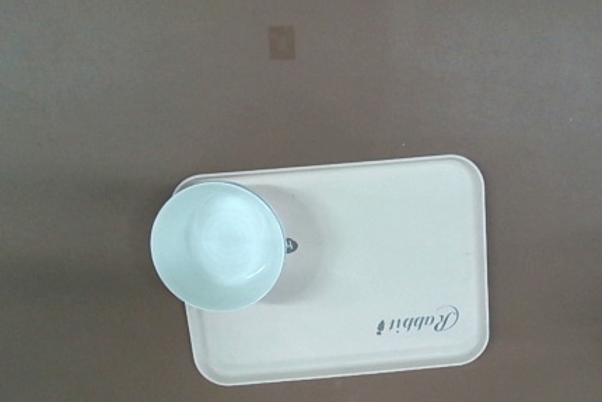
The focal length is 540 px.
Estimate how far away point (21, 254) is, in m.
0.537
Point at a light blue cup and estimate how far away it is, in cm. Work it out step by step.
Position in the image: (217, 236)
Opposite edges: (151, 246), (284, 246)
Apparent size = 284 − 151 = 133 px
Real size ≈ 11.8 cm
Depth = focal length × real size / apparent size = 540 × 11.8 / 133 = 47.9 cm
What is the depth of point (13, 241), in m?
0.534
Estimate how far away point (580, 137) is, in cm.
53.4
